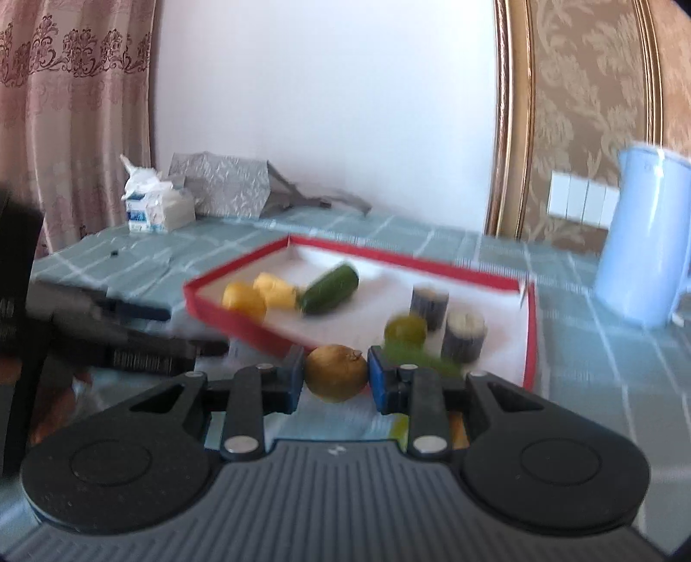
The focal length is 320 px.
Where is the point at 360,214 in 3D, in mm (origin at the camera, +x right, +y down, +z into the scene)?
(55, -128, 683)

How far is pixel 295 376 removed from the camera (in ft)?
0.33

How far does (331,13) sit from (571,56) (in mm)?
623

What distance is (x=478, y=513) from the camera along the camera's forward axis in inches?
1.46

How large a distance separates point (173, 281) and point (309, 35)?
2.544ft

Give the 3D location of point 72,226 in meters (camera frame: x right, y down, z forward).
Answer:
(-0.952, -0.174, 0.876)

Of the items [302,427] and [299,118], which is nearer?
[302,427]

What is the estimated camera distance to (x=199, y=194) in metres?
0.65

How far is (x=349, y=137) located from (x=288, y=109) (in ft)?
0.69

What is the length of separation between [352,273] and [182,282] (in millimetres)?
219

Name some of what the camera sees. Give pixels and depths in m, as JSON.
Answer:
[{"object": "brownish round fruit", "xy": [336, 373], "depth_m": 0.121}]

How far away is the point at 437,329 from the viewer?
290 mm

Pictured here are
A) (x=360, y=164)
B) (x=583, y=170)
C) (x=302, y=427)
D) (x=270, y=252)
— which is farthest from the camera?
(x=360, y=164)

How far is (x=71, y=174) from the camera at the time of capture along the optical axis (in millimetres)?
838

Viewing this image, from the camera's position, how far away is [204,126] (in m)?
0.99

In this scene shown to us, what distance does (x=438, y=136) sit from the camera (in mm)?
700

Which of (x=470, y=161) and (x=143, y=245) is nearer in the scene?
(x=143, y=245)

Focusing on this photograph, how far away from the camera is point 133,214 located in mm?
581
